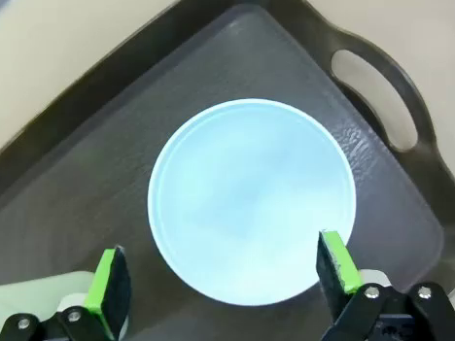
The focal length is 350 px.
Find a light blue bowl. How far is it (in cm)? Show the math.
Pixel: (251, 198)
Edges: (187, 283), (313, 118)
Span in the image = sqrt((313 - 187)^2 + (283 - 118)^2) = 208 px
True span ≈ 11.4 cm
Distance from the camera = focal length * true span / span in the image = 350 * 11.4 / 208 = 19.2 cm
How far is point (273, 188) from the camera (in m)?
0.185
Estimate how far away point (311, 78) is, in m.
0.245
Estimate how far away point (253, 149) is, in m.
0.191
